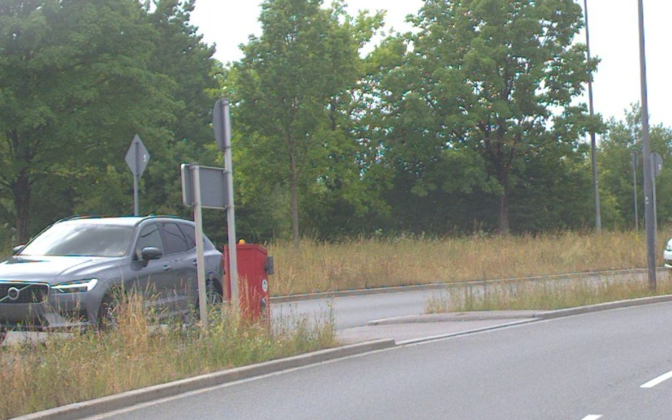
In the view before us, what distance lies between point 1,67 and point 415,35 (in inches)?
650

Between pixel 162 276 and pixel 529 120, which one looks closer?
pixel 162 276

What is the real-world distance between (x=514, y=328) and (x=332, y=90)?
3067cm

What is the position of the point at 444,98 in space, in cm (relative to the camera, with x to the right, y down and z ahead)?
(327, -332, 6749)

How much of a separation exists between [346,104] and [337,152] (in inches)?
315

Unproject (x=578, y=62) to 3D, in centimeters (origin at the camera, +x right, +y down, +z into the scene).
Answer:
(774, -468, 7147)

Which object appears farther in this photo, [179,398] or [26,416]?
[179,398]

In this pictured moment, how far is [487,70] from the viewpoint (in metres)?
67.8

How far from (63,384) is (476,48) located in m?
52.2

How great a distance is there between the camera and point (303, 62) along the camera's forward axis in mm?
60142

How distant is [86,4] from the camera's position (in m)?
64.1

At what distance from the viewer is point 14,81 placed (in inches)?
2439

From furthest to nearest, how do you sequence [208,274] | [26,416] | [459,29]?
[459,29] → [208,274] → [26,416]

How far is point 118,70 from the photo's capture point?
204 feet

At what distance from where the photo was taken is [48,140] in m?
63.2

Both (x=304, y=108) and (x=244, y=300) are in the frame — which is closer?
(x=244, y=300)

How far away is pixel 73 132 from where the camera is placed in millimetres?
62366

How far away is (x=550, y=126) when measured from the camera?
70.8 metres

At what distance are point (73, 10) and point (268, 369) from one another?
4240 centimetres

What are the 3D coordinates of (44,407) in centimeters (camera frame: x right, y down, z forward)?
(-224, 151, 1737)

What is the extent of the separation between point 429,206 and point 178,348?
48.0m

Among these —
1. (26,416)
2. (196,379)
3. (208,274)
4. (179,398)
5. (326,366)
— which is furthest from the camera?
(208,274)

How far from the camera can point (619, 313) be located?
33434mm
